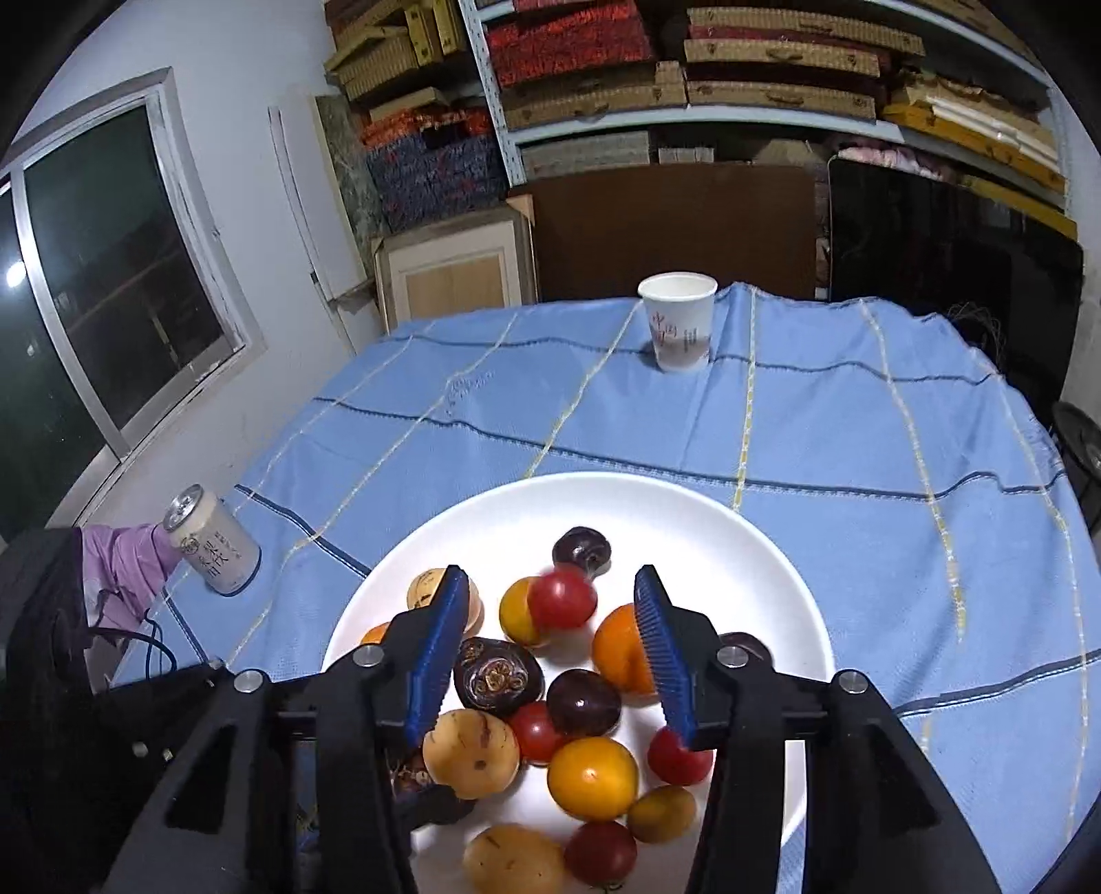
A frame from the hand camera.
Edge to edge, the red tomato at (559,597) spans 3 centimeters.
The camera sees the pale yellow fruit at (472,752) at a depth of 14 centimeters.
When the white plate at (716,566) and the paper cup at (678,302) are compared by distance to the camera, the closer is the white plate.
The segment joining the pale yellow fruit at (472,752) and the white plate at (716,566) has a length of 15 centimeters.
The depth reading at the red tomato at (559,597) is 17 centimeters.
